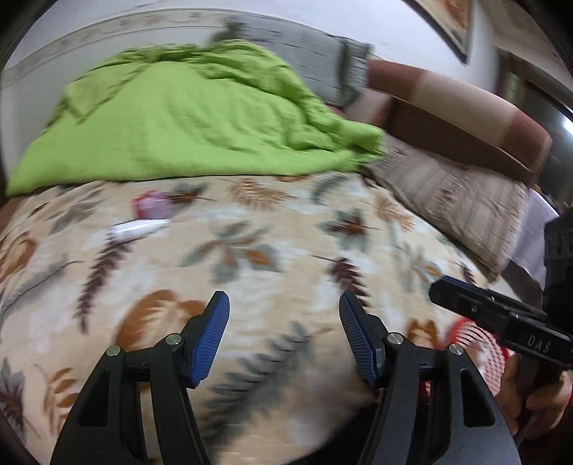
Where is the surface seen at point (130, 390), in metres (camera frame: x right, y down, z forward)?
(-0.056, 0.055, 0.050)

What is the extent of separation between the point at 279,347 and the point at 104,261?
0.288 meters

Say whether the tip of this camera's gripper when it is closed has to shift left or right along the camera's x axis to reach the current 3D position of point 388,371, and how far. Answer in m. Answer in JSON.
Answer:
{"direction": "right", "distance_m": 0.037}

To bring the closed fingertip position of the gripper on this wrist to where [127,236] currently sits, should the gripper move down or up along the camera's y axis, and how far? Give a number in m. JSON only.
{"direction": "up", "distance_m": 0.038}

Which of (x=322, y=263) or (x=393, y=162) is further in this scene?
(x=393, y=162)

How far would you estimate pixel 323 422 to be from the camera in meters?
0.170

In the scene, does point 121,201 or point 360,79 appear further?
point 360,79

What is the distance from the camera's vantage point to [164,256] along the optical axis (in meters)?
0.299

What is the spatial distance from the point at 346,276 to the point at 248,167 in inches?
14.66

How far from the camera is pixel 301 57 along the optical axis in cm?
66.2

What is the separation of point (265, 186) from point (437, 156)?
0.697 metres

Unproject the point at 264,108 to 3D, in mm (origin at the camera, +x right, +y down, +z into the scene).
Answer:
(-66, -412, 611)

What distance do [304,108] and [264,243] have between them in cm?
54.8

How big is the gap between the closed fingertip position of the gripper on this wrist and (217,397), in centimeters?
14.4

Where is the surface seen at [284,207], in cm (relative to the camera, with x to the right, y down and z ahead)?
(-0.2, -6.3, 44.3)

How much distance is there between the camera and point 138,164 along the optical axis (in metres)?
0.425

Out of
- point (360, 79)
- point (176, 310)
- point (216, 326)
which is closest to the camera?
point (216, 326)

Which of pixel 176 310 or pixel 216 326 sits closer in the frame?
pixel 216 326

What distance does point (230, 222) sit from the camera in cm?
38.9

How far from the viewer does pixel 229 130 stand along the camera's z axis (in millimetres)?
558

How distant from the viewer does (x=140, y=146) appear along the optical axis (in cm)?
42.2

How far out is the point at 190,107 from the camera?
0.499 meters

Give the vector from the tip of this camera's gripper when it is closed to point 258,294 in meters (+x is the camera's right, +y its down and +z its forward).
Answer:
(-0.035, 0.039, 0.154)

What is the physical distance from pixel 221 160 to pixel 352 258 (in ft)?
1.286

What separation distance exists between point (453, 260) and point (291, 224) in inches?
16.32

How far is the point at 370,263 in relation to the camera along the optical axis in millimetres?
370

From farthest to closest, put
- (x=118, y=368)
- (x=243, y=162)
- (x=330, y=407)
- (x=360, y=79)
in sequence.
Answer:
(x=360, y=79)
(x=243, y=162)
(x=330, y=407)
(x=118, y=368)
